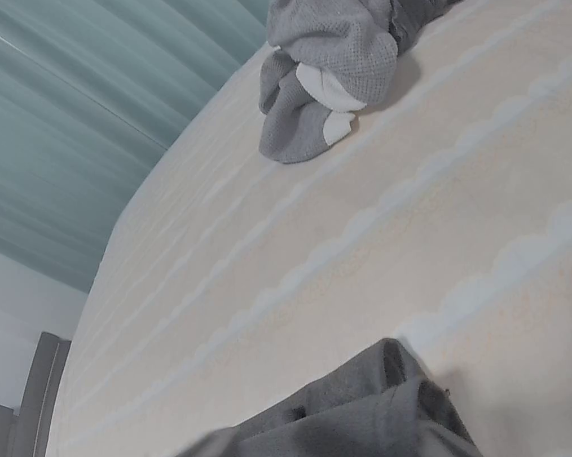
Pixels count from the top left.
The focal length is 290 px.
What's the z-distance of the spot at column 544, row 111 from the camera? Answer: 11.9 centimetres
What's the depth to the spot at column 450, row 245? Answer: 12.2 centimetres
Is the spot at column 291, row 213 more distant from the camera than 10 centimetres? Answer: Yes
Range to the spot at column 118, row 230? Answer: 112.1 centimetres
